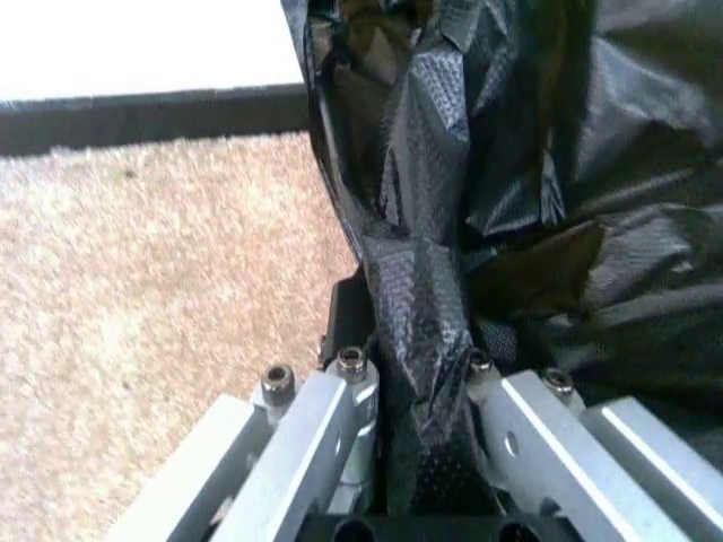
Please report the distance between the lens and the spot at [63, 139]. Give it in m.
0.368
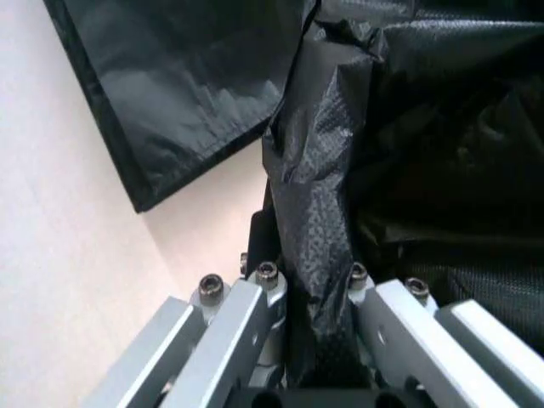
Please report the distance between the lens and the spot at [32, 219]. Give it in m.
0.243
